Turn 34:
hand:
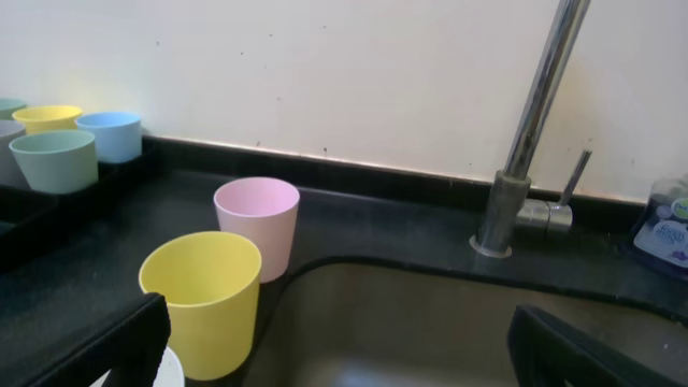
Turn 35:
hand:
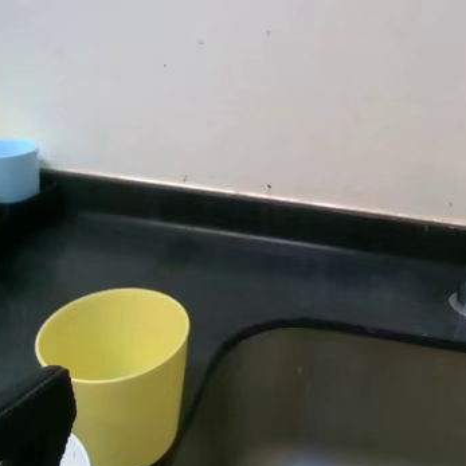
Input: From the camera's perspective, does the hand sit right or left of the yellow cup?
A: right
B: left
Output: A
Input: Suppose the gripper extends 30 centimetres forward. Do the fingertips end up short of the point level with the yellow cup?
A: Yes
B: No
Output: B
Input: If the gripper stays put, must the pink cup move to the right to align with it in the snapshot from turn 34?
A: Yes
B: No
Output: A
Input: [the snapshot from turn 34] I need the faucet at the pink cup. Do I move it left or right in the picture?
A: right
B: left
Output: B
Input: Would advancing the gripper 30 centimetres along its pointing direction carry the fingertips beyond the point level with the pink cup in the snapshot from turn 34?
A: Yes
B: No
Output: A
